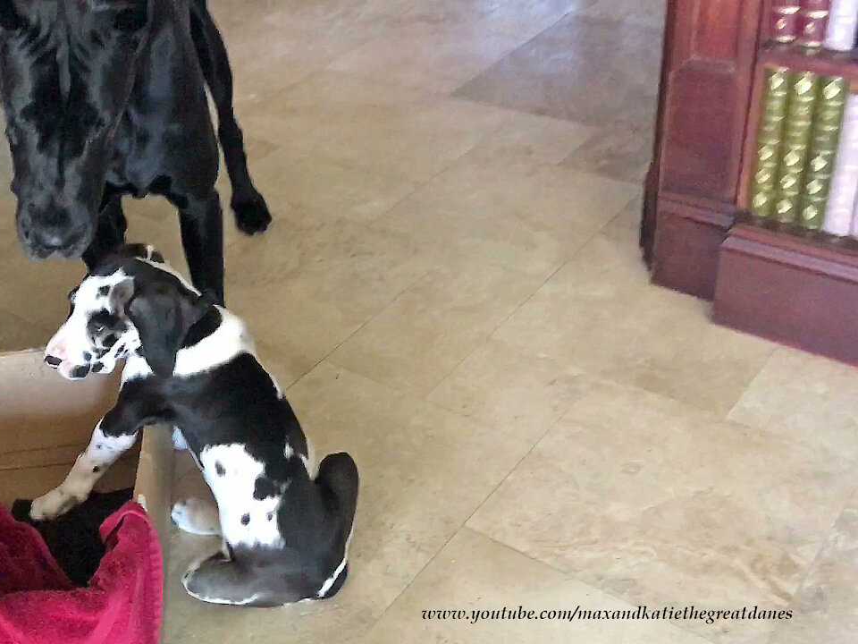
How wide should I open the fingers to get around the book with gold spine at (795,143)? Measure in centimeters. About 4 cm.
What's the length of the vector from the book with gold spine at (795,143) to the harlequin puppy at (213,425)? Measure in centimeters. About 97 cm.
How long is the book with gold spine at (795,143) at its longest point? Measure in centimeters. About 22 cm.
